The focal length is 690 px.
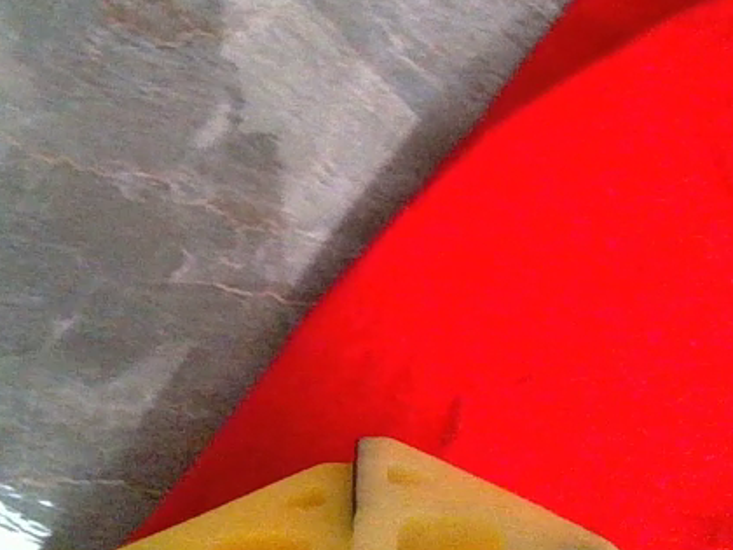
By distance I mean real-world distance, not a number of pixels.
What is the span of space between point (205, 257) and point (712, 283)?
0.113 meters

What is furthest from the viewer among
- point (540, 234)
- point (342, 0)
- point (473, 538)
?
point (540, 234)

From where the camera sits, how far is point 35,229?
11.0 centimetres

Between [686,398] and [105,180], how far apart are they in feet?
0.451

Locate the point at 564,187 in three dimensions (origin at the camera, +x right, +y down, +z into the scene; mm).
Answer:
(39, -17, 135)

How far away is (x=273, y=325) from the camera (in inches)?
5.10

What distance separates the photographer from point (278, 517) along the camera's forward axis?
72 millimetres

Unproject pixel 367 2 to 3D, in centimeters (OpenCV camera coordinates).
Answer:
(0.0, -4.7, 11.5)

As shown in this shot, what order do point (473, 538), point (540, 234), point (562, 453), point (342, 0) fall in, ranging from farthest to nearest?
1. point (562, 453)
2. point (540, 234)
3. point (342, 0)
4. point (473, 538)

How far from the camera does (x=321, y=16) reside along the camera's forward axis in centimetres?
11.3

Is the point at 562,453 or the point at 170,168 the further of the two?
the point at 562,453

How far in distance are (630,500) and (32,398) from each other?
13.4 centimetres

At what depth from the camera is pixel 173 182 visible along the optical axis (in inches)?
4.52

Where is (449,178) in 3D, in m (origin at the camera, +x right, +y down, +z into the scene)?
(0.015, -0.018, 0.128)

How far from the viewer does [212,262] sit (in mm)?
122

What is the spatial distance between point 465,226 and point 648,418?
2.77 inches

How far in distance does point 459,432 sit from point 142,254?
0.242 ft

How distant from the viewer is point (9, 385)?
0.385 feet

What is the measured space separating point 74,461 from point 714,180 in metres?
0.141

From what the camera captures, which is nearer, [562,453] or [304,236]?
[304,236]

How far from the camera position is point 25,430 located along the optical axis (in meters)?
0.121

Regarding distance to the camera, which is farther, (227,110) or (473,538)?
(227,110)

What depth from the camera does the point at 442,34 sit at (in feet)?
0.397
